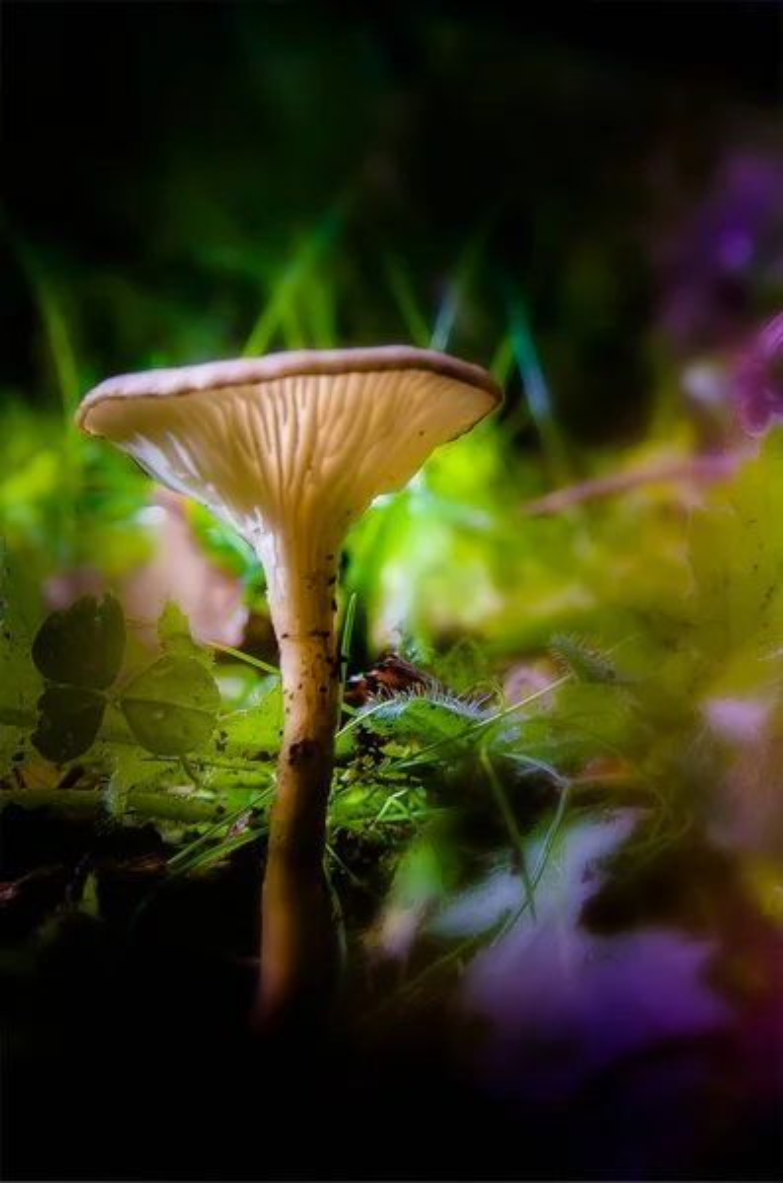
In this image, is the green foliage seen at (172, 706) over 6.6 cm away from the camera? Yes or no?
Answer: yes
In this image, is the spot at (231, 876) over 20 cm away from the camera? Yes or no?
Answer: no
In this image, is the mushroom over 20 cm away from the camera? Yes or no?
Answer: no
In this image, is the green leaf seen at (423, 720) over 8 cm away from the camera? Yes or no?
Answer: yes
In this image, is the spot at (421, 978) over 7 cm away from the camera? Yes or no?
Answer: yes
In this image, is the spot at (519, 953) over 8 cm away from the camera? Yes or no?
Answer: yes
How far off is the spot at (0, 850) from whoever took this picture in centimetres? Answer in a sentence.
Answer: The photo places the spot at (0, 850) at a depth of 14.5 cm.
